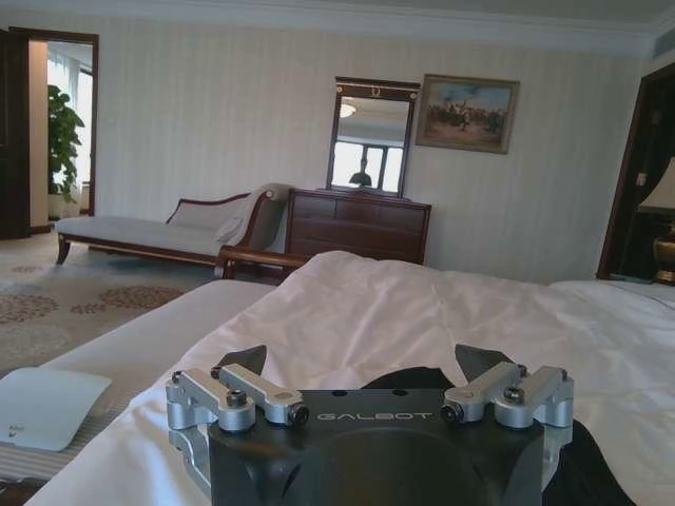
In this image, the depth of point (451, 168) is roughly 3.67 meters.
The camera sees point (228, 151) at a depth of 3.92 meters.
The nearer to the camera, of point (266, 314) and point (319, 117), is point (266, 314).
Point (112, 226) appears at a camera distance of 3.53 meters.
The camera depth at point (496, 137) is 3.58 meters.
The vector from point (112, 226) to point (649, 227) has a length of 4.41 meters.
The photo places point (649, 227) at a depth of 3.29 meters.
